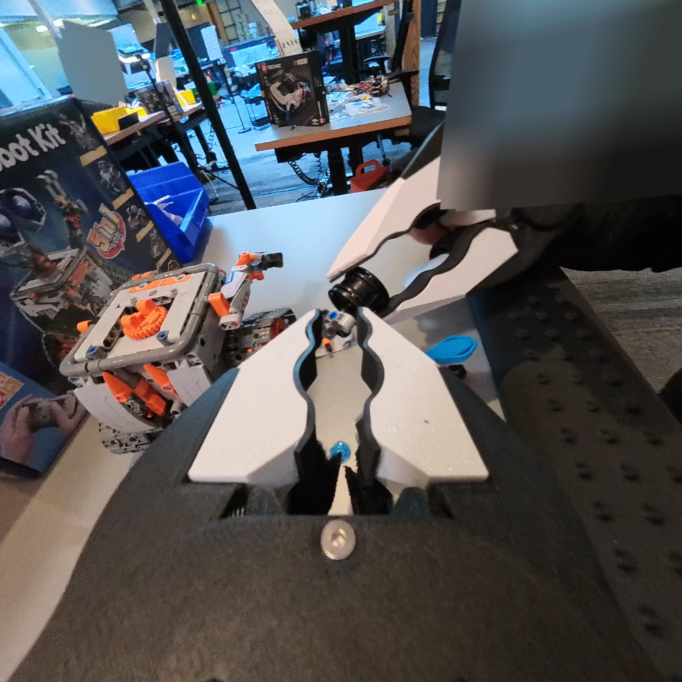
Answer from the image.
Okay, the white table at 295,228 versus the blue bin at 174,207: which one's closer to the camera? -> The white table.
i need the depth for the dark blue kit box at 55,240 -> 27.6 cm.
How far off is the spot at 427,404 from whoever took this picture? -> 8.1 cm.
Which object, the spot at 6,629 or the spot at 55,2, has more distance to the camera? -> The spot at 55,2.
